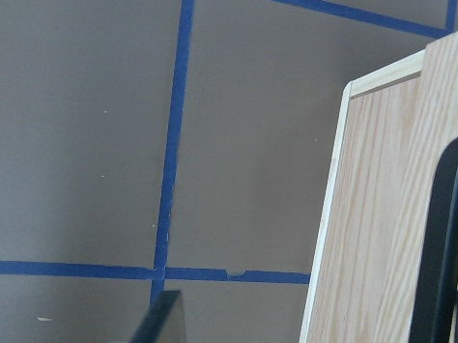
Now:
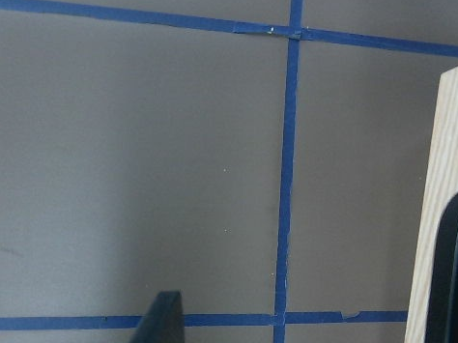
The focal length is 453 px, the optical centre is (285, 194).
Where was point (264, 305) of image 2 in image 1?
[142, 258]
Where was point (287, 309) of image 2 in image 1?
[167, 264]
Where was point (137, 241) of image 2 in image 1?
[1, 180]
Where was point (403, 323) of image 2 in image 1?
[291, 284]
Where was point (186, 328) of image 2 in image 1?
[53, 278]
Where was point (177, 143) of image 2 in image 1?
[53, 78]
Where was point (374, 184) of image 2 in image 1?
[267, 140]
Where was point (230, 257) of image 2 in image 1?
[107, 205]
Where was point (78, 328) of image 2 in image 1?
out of view
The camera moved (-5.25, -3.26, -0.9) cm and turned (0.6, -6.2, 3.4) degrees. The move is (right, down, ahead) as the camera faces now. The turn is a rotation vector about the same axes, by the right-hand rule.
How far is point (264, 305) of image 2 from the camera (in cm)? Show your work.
Same point in image 1: (142, 258)
Lens distortion: small
With the camera's turn undone = (142, 258) rotated by (-0.6, 6.2, -3.4) degrees = (198, 268)
Disparity in x = 198 - 264 = -66 px
Pixels from centre = 198 - 285 = -87 px
Depth = (focal length * move right - pixels from centre * move ahead) / disparity = (453 * (-5.25) - (-87) * (-0.9)) / (-66) = (-2378.25 - 78.3) / (-66) = -2456.55 / (-66) = 37.2 cm
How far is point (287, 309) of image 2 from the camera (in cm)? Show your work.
Same point in image 1: (167, 264)
Lens distortion: small
With the camera's turn undone = (167, 264) rotated by (-0.6, 6.2, -3.4) degrees = (222, 273)
Disparity in x = 222 - 287 = -65 px
Pixels from centre = 222 - 285 = -63 px
Depth = (focal length * move right - pixels from centre * move ahead) / disparity = (453 * (-5.25) - (-63) * (-0.9)) / (-65) = (-2378.25 - 56.7) / (-65) = -2434.95 / (-65) = 37.5 cm
